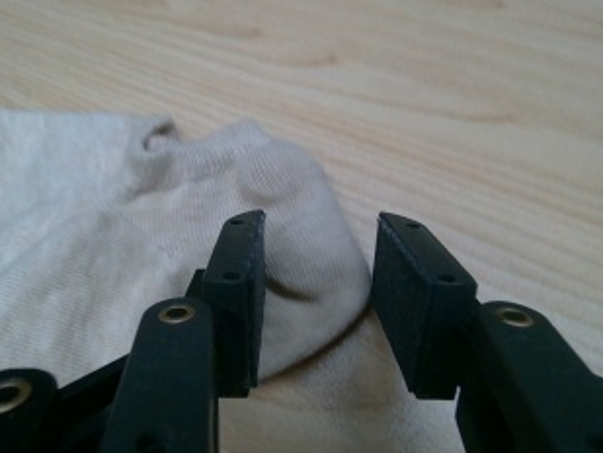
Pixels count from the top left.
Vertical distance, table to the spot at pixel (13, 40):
0 millimetres
